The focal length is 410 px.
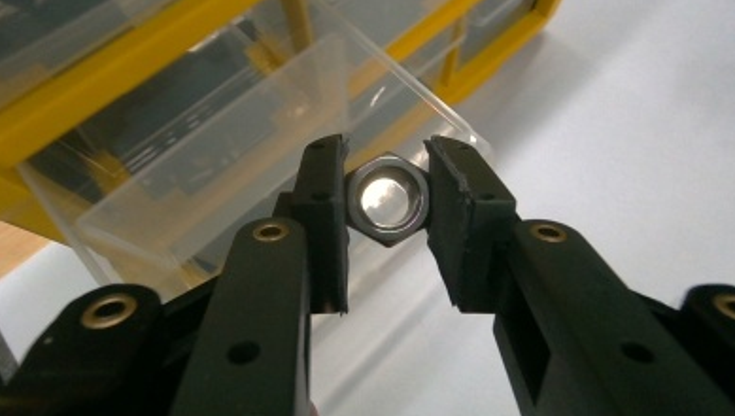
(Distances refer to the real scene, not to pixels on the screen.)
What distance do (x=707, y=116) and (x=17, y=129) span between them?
1.552ft

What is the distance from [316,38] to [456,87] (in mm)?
191

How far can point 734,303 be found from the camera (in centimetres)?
6.7

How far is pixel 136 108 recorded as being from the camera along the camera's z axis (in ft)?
0.755

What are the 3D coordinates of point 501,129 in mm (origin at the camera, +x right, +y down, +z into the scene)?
(118, -69, 360)

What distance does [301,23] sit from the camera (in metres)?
0.182

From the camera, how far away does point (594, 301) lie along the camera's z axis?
0.064m

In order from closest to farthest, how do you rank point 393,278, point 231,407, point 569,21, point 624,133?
point 231,407, point 393,278, point 624,133, point 569,21

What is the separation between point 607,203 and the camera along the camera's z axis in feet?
1.091

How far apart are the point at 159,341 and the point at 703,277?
377mm

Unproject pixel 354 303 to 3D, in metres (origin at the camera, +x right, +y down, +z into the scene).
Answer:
(-0.010, 0.072, 0.308)

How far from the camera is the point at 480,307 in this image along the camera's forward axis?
0.309 ft

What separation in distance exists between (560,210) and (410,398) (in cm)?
18.6

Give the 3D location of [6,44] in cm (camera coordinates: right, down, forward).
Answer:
(-10.1, -4.6, 11.3)

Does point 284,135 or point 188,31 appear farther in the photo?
point 284,135

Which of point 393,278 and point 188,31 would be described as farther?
point 393,278

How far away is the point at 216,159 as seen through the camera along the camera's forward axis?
202 mm

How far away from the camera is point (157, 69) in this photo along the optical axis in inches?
5.44

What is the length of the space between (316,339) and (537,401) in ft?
0.809

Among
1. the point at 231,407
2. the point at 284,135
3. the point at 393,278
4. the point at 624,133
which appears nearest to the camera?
the point at 231,407

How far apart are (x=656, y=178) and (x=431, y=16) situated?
23.7cm

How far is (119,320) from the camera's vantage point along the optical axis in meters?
0.062

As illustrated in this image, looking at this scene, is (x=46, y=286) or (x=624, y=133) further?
(x=624, y=133)
